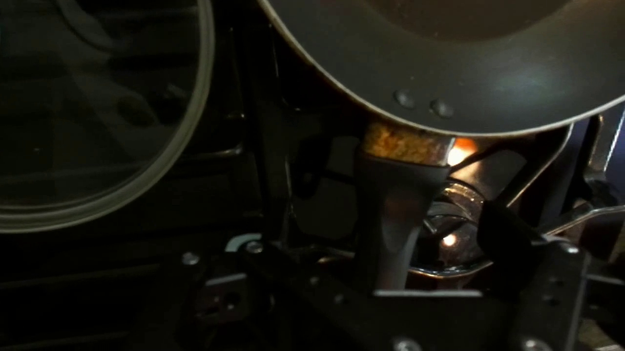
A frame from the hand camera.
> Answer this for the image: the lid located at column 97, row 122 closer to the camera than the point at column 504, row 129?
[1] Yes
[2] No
[2]
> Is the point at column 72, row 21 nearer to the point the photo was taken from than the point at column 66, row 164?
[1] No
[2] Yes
[2]
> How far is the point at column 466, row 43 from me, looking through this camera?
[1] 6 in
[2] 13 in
[1]
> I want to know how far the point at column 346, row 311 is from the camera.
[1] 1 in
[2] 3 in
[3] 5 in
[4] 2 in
[2]
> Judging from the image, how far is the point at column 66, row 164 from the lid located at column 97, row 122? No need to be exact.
1 in
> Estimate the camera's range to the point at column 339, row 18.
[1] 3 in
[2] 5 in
[2]
